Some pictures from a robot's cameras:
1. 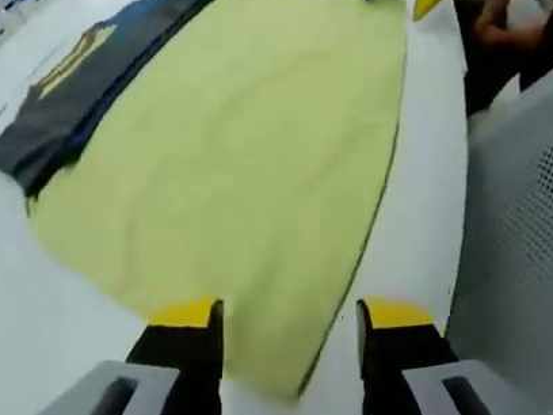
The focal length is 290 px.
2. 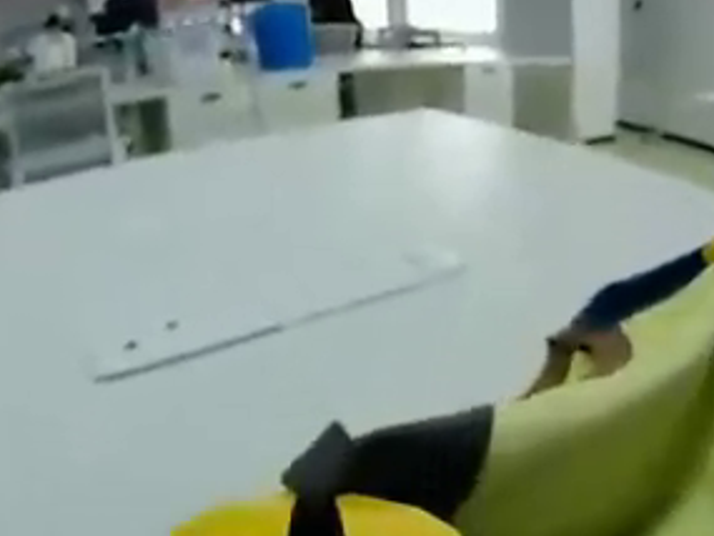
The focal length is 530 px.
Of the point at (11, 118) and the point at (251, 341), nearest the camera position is the point at (251, 341).
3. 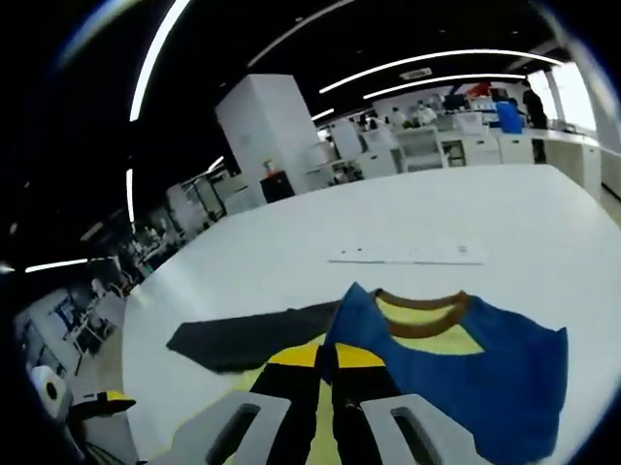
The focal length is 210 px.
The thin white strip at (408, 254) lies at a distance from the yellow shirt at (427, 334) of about 172 mm.
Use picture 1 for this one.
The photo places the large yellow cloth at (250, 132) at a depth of 179 mm.
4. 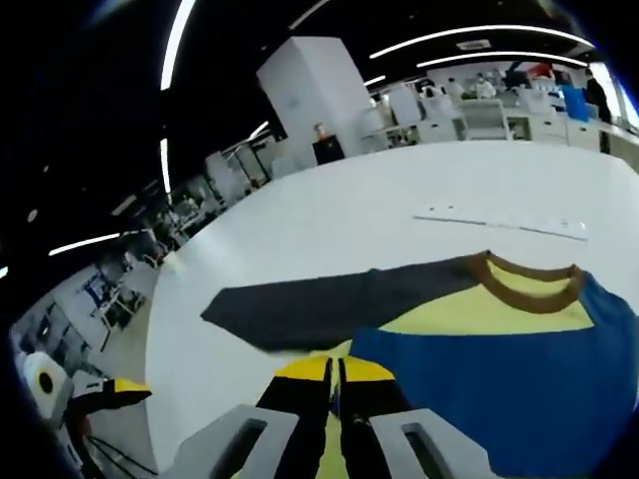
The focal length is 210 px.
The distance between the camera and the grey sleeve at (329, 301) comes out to 248 mm.
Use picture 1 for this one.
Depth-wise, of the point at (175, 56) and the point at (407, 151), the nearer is the point at (407, 151).
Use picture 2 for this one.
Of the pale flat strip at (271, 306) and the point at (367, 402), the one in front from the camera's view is the point at (367, 402).
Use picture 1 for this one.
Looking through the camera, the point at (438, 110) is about 176 mm away.
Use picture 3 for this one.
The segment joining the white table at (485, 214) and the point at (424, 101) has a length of 6417 mm.
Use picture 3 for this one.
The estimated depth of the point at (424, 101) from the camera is 4305 mm.
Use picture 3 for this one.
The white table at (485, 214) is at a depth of 330 mm.
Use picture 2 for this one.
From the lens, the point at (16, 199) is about 663 mm away.
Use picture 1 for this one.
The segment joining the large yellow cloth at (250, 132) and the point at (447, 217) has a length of 132 mm.
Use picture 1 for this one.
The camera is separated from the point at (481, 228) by 144 mm.
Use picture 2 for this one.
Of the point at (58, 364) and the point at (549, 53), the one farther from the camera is the point at (549, 53).
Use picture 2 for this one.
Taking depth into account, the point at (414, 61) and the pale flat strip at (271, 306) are 2719 mm apart.
